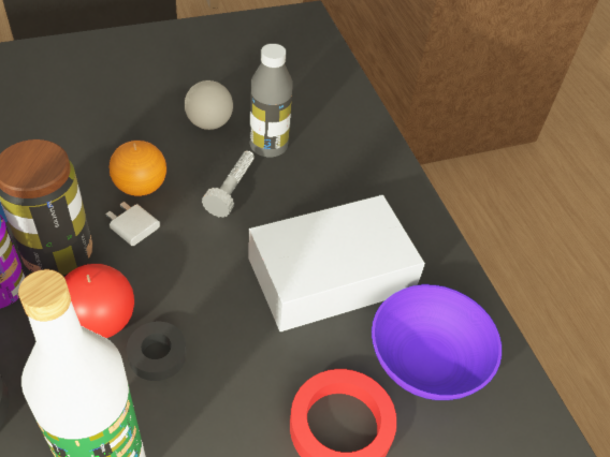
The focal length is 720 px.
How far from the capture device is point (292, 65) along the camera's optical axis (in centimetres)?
112.0

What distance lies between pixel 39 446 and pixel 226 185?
377 mm

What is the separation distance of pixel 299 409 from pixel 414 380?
136 mm

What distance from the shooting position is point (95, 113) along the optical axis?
1018 mm

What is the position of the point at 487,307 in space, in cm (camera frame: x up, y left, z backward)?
(-9.4, -21.6, -85.5)

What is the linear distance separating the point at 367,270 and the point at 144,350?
26.1cm

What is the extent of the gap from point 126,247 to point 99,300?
0.144 meters

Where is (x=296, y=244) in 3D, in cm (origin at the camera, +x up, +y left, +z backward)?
(-1.8, 0.9, -82.1)

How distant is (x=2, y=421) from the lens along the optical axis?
71.3cm

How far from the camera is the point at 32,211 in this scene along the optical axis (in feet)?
2.431

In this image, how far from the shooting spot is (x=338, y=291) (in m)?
0.792

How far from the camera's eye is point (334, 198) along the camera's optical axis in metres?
0.948

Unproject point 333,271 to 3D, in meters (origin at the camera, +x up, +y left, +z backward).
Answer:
(-0.048, -0.032, -0.799)

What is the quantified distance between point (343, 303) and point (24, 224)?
356mm

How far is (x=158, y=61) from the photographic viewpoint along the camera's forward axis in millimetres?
1102

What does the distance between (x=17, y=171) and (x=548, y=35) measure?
1.510 m

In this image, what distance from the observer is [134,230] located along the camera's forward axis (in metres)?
0.871

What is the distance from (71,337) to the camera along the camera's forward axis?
50.0 cm
